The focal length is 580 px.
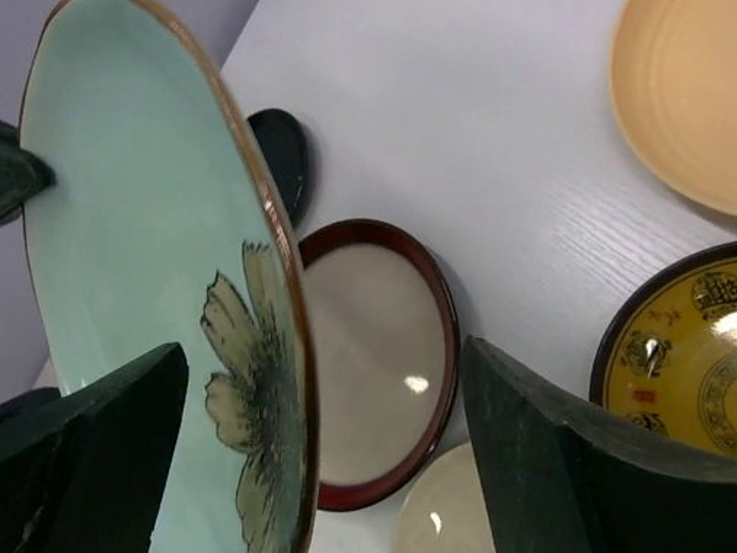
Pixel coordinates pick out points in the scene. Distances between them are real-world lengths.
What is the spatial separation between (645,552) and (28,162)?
0.801 ft

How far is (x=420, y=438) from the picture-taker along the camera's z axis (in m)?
0.360

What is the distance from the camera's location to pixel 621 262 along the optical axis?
0.315 metres

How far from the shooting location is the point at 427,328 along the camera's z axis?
0.384 metres

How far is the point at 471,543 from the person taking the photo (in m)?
0.329

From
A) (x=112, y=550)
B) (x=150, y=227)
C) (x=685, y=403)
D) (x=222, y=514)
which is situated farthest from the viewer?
(x=685, y=403)

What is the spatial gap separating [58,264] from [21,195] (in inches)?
1.26

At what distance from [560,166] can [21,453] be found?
332mm

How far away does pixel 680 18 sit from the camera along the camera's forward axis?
1.063 feet

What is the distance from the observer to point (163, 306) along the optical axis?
0.637 ft

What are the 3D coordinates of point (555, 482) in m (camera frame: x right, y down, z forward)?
(0.028, 0.031, 0.086)

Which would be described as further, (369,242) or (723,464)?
(369,242)

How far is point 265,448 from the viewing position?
144mm

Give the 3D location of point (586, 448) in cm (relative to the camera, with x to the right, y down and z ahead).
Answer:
(3.0, 2.4, 8.0)

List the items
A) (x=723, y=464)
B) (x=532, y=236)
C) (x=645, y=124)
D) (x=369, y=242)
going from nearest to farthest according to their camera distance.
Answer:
(x=723, y=464) → (x=645, y=124) → (x=532, y=236) → (x=369, y=242)

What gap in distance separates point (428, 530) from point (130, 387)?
0.932ft

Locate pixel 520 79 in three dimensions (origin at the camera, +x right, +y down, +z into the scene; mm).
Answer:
(100, -130, 382)

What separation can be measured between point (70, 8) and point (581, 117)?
0.928 ft

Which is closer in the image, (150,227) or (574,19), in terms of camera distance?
(150,227)

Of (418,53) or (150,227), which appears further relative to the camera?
(418,53)

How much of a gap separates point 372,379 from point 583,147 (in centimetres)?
20.2

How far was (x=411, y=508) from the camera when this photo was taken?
0.352 m

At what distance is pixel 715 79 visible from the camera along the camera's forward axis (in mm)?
304
